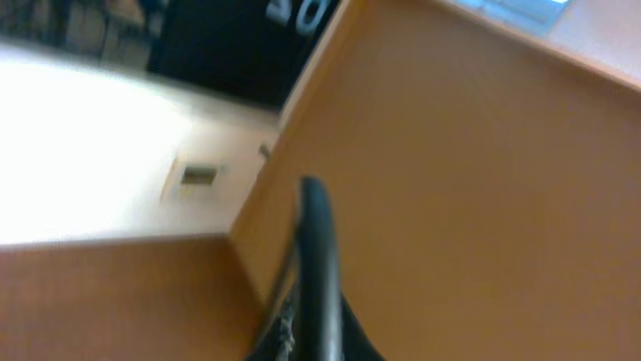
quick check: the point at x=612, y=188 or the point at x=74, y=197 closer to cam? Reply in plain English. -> I'd say the point at x=612, y=188.
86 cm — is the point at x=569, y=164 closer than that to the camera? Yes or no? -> Yes.
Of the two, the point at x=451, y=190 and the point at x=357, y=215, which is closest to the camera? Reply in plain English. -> The point at x=451, y=190 is nearer the lens.
